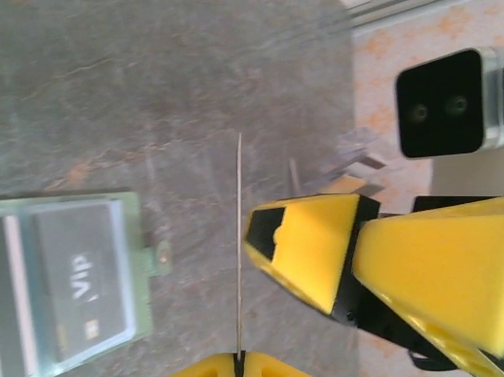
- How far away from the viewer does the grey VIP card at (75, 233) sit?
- 8.9 inches.
